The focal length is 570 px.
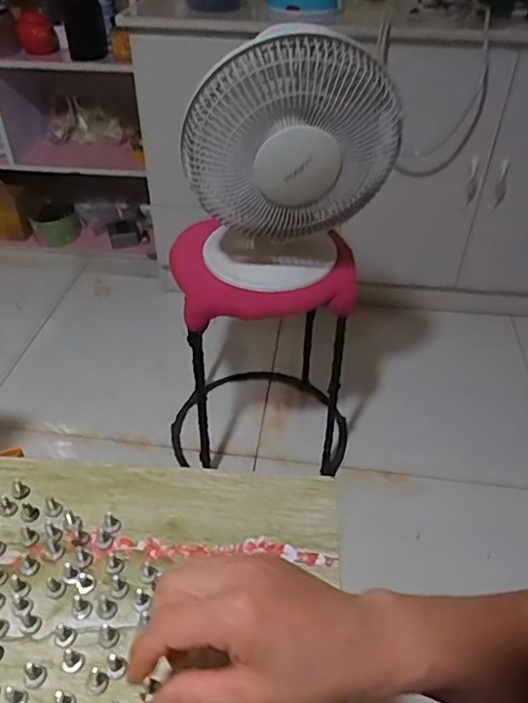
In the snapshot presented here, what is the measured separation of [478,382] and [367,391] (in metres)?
0.316

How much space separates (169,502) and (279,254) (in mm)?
516

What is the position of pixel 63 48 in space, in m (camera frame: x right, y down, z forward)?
(-0.463, -0.702, 1.311)

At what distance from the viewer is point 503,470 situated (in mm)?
1123

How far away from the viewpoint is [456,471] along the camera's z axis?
1157 millimetres

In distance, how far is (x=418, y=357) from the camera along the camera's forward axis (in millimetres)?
1303

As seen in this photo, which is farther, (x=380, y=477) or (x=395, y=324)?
(x=395, y=324)

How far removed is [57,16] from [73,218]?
509mm

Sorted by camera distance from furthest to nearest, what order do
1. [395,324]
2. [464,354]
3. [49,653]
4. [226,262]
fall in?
[395,324] → [464,354] → [226,262] → [49,653]

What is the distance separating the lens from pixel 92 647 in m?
0.335

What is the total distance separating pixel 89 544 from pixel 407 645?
21.5cm

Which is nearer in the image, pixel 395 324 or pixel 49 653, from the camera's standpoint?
pixel 49 653

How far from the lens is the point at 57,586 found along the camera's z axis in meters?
0.358

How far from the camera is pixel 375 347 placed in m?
1.513

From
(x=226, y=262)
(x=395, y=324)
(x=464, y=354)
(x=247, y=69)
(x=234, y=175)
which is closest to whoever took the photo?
(x=247, y=69)

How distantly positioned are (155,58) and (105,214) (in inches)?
24.33

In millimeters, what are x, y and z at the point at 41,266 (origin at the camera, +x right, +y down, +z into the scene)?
(-644, -246, 1638)

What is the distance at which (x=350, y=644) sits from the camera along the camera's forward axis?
26.9 centimetres

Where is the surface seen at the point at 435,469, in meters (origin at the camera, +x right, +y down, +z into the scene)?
(0.351, 0.242, 1.157)

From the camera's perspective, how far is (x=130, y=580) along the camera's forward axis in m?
0.366

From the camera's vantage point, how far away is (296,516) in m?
0.405

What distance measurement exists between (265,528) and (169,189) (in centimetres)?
106.0
